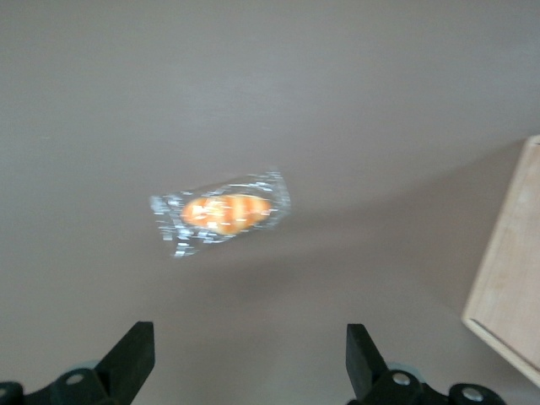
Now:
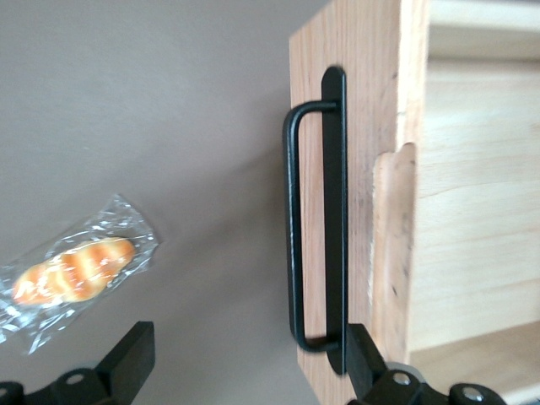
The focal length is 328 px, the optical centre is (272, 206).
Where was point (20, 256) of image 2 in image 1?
[196, 187]
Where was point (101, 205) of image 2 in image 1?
[260, 170]
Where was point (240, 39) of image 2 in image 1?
[405, 80]
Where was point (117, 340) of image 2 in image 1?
[231, 275]
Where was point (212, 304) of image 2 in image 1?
[308, 278]
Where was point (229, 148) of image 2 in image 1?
[367, 160]
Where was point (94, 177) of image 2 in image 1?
[264, 149]
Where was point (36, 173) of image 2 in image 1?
[229, 134]
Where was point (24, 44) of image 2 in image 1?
[258, 47]
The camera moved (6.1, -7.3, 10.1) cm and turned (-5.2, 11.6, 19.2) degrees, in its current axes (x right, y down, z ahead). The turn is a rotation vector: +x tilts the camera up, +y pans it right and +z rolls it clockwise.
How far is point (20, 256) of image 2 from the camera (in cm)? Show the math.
Match in image 1: (196, 187)
Lens distortion: small
Corrected for the turn = (196, 187) rotated by (5.2, -11.6, -19.2) degrees = (115, 195)
Shift in x = 115 - 20 = 95 px
Pixels from centre = 115 - 272 = -157 px
Depth = (focal length × move right - pixels from centre × move ahead) / shift = (328 × 6.1 - (-157) × 10.1) / 95 = (2000.8 - (-1585.7)) / 95 = 3586.5 / 95 = 37.8 cm
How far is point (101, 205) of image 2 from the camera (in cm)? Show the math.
Match in image 1: (260, 170)
Lens distortion: small
Corrected for the turn = (260, 170) rotated by (5.2, -11.6, -19.2) degrees = (176, 156)
Shift in x = 176 - 101 = 75 px
Pixels from centre = 176 - 272 = -96 px
Depth = (focal length × move right - pixels from centre × move ahead) / shift = (328 × 6.1 - (-96) × 10.1) / 75 = (2000.8 - (-969.6)) / 75 = 2970.4 / 75 = 39.6 cm
